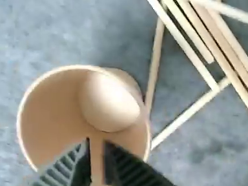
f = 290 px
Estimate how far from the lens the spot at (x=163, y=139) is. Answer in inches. 8.9 in
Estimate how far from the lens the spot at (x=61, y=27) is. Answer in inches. 9.0 in
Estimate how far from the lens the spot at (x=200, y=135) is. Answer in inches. 8.8 in
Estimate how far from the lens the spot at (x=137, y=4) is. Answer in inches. 8.6 in
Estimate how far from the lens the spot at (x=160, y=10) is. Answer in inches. 8.2 in
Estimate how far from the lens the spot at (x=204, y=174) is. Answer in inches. 9.2 in
